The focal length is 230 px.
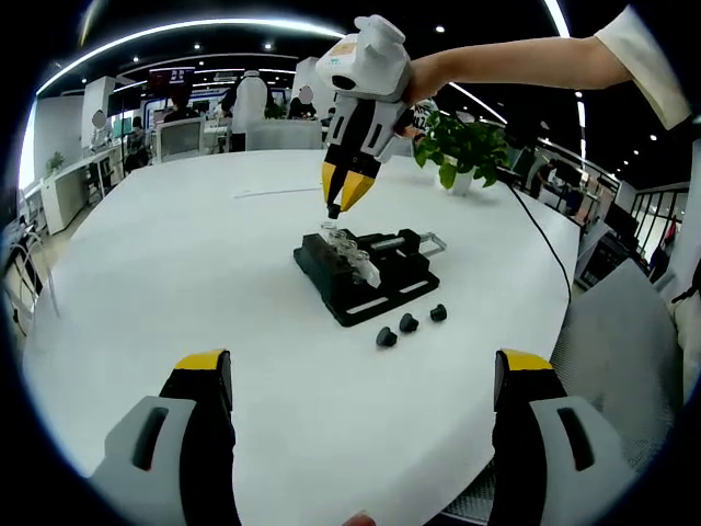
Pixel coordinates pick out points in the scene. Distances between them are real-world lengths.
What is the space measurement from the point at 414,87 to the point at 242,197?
405 mm

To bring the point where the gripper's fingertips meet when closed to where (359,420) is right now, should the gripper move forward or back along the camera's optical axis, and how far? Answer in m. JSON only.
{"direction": "forward", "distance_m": 0.022}

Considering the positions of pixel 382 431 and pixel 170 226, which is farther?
pixel 170 226

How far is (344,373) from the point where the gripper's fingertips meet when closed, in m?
0.069

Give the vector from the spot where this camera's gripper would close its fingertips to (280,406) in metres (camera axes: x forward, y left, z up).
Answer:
(0.021, 0.061, -0.051)

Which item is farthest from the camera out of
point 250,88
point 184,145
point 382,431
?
point 250,88

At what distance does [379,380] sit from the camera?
0.170m

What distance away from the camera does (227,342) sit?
0.171m

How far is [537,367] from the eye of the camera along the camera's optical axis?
7.2 cm

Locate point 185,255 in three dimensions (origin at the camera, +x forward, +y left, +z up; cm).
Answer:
(25.5, 23.9, 0.0)

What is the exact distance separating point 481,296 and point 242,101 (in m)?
2.316

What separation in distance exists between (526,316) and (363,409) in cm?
26.6

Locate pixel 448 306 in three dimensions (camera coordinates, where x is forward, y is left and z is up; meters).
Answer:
(0.263, -0.109, -0.061)

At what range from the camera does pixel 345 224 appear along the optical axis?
40.7 centimetres

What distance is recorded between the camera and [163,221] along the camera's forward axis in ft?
1.037

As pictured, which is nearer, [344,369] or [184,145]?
[344,369]

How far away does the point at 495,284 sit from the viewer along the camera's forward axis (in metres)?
0.318

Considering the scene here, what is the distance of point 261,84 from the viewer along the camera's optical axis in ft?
5.286

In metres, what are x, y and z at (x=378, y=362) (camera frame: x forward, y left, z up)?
(0.186, -0.017, -0.092)

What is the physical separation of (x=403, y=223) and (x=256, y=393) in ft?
1.286

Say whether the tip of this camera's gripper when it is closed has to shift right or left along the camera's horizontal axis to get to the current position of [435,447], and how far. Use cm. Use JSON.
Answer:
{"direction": "right", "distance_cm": 5.3}

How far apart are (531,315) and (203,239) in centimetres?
50.5

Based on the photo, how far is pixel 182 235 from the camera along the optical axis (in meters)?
0.294

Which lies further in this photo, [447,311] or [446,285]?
[446,285]

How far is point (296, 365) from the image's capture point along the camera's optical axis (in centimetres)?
17.0

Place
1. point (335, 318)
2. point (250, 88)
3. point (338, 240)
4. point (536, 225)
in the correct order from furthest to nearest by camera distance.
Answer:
point (250, 88) > point (536, 225) > point (338, 240) > point (335, 318)

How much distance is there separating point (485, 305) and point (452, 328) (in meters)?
0.078
